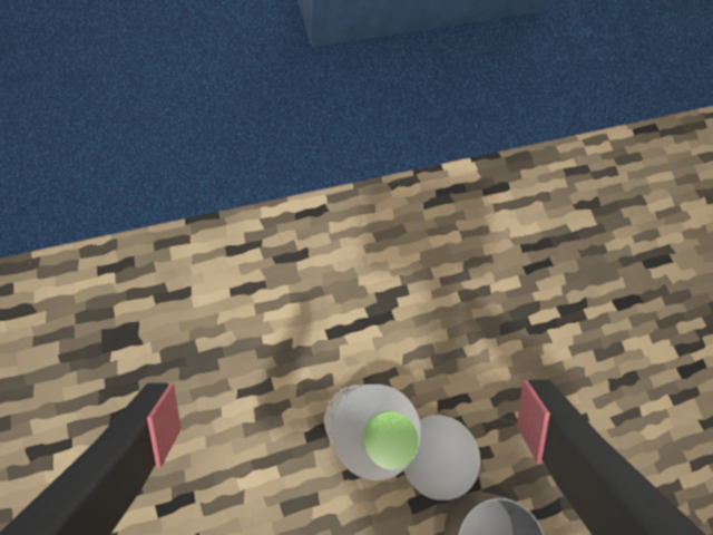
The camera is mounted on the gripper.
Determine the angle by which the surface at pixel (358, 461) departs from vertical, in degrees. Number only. 27
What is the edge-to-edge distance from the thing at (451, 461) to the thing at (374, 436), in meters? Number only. 0.011
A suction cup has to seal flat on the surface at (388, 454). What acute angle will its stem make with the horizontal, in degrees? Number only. 90
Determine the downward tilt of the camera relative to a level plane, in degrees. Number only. 73
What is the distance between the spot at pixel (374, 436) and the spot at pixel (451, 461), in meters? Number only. 0.134
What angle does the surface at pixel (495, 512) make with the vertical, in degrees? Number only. 90
